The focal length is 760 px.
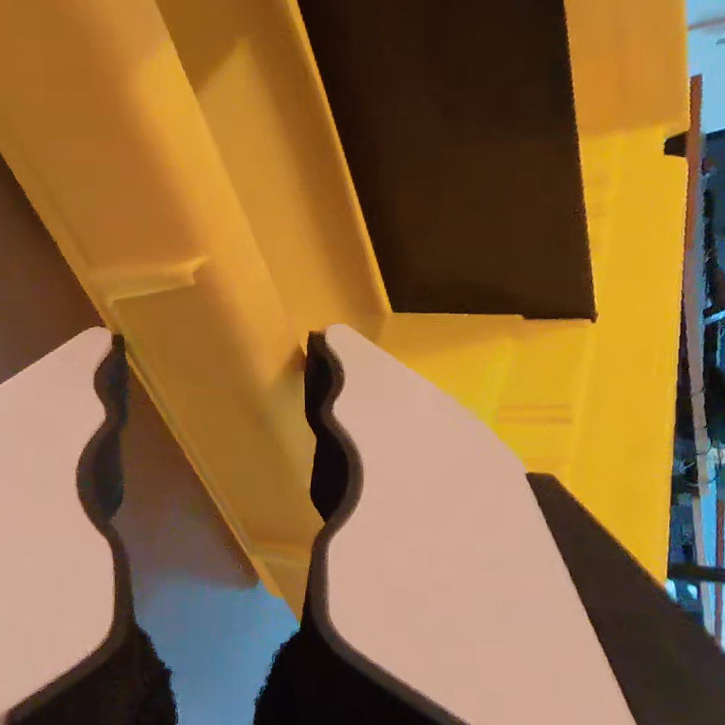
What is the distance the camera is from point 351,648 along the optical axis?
7.2cm

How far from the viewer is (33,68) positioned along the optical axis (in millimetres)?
101

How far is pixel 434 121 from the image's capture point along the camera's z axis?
242 millimetres

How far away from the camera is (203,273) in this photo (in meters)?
0.118

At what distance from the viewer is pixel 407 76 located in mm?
236

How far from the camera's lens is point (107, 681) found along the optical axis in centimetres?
6.7

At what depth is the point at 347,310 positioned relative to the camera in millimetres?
260

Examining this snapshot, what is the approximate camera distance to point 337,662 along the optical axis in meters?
0.071
